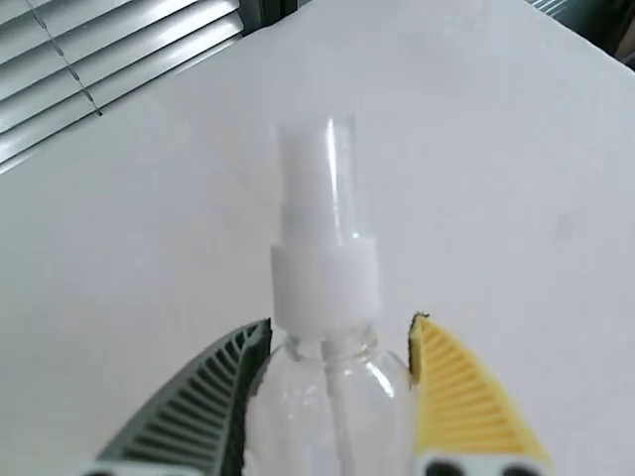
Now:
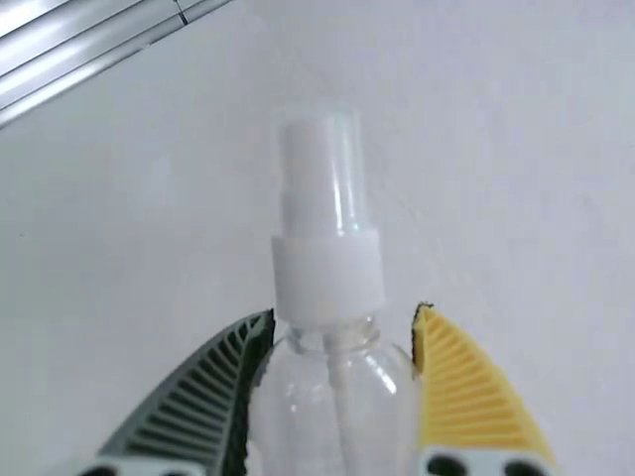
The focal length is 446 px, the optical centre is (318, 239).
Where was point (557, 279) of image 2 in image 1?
[427, 270]
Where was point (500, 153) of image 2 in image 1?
[368, 177]
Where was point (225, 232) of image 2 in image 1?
[138, 273]
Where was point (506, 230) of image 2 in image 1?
[380, 237]
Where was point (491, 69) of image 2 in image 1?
[353, 116]
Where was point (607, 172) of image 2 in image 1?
[456, 180]
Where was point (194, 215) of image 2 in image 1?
[110, 262]
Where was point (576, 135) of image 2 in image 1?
[427, 156]
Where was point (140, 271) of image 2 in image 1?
[61, 317]
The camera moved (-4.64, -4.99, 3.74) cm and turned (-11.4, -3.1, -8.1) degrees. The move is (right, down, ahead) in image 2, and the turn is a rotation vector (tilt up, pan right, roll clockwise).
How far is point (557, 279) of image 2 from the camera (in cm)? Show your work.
Match in image 1: (427, 270)
Lens distortion: small
Corrected for the turn = (427, 270) rotated by (11.4, 3.1, 8.1) degrees = (454, 198)
Shift in x = 454 - 557 = -103 px
Pixels from centre = 454 - 318 = 136 px
Depth = (focal length * move right - pixels from centre * move ahead) / shift = (446 * (-4.64) - 136 * 3.74) / (-103) = (-2069.44 - 508.64) / (-103) = -2578.08 / (-103) = 25.0 cm
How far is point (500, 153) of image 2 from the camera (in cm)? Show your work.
Match in image 1: (368, 177)
Lens distortion: small
Corrected for the turn = (368, 177) rotated by (11.4, 3.1, 8.1) degrees = (411, 92)
Shift in x = 411 - 500 = -89 px
Pixels from centre = 411 - 318 = 93 px
Depth = (focal length * move right - pixels from centre * move ahead) / shift = (446 * (-4.64) - 93 * 3.74) / (-89) = (-2069.44 - 347.82) / (-89) = -2417.26 / (-89) = 27.2 cm
